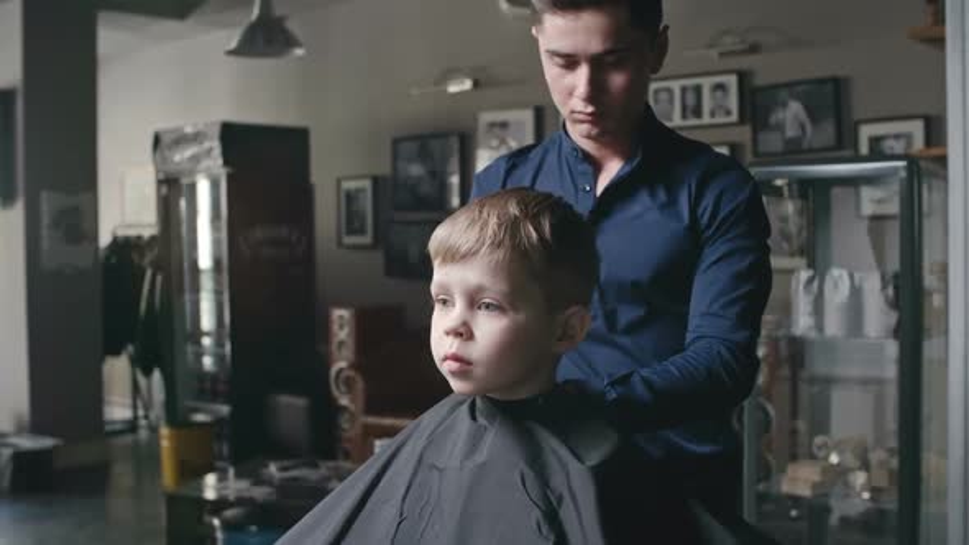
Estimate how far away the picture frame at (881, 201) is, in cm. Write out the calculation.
Opposite edges: (858, 199), (899, 199)
True size: about 13.0 cm
Size in pixels = 899 - 858 = 41 px
Focal length: about 1090 px
Distance from the camera = focal length * true size / size in pixels = 1090 * 13.0 / 41 = 345.6 cm
